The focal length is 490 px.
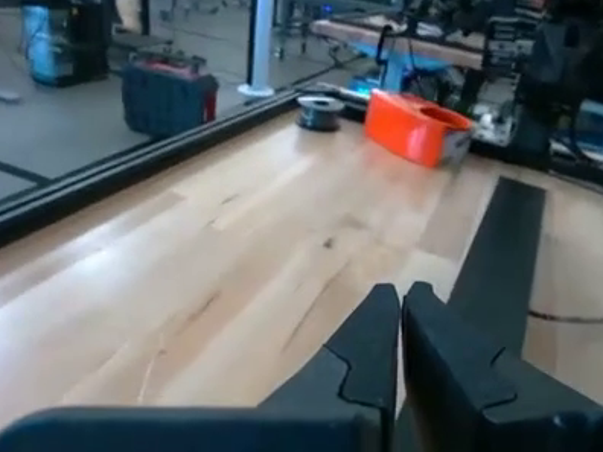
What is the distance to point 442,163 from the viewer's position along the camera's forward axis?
657 mm

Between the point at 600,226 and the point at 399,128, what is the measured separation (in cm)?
28.3

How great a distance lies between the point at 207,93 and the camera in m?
3.04

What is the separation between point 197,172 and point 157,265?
0.579 feet

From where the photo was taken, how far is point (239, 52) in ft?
14.87

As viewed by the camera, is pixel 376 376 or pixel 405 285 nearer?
pixel 376 376

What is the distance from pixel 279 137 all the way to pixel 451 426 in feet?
2.06

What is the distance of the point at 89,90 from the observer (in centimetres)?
386.9

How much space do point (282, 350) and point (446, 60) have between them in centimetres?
187.4

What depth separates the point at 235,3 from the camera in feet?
16.68

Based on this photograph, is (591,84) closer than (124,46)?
Yes

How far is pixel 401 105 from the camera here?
0.67 m

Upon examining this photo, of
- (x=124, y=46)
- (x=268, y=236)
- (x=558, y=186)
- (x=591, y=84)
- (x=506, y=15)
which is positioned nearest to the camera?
(x=268, y=236)

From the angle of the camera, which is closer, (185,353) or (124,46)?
(185,353)

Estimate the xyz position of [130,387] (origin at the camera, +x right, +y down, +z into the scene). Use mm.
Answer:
(-96, 91, 291)

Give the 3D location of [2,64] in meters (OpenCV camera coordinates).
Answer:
(-2.310, -1.258, 4.086)

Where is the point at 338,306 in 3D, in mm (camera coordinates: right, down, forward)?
(29, 61, 371)

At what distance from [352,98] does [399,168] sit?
0.790 feet

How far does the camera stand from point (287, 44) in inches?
185.97

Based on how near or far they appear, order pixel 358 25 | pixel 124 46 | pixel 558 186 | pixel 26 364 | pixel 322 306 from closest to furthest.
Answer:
pixel 26 364 < pixel 322 306 < pixel 558 186 < pixel 358 25 < pixel 124 46

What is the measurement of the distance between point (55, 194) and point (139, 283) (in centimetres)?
13.3

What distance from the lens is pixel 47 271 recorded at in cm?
37.7

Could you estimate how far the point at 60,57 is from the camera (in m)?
3.76
